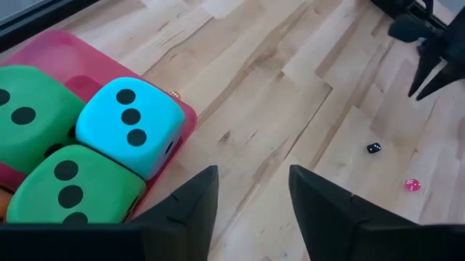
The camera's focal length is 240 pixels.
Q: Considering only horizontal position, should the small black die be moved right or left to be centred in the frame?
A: left
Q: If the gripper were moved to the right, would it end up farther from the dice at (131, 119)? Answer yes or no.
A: yes
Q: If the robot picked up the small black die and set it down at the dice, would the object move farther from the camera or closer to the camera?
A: closer
